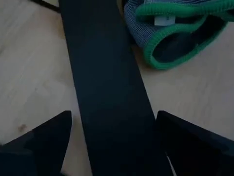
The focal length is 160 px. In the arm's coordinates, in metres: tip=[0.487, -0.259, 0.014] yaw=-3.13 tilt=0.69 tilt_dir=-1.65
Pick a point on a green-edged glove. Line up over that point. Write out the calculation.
Green-edged glove: at (175, 29)
Going straight down, the gripper lands at: (110, 117)
Offset right in the image ≈ 0.042 m
Offset up in the image ≈ 0.056 m
Image right, in the arm's axes = (cos(yaw), sin(yaw)) = (cos(-3.13), sin(-3.13)) = (-1.000, -0.012)
Image up, in the arm's axes = (-sin(yaw), cos(yaw)) = (0.012, -1.000)
Move = offset right × image right + offset up × image up = 0.042 × (-1.000, -0.012) + 0.056 × (0.012, -1.000) = (-0.041, -0.057) m
Target = tip + move = (0.487, -0.259) + (-0.041, -0.057) = (0.446, -0.316) m
Length of the move = √((-0.041)² + (-0.057)²) = 0.070 m
Lined up before the move (within 0.02 m)? 0.070 ≥ 0.02, so no
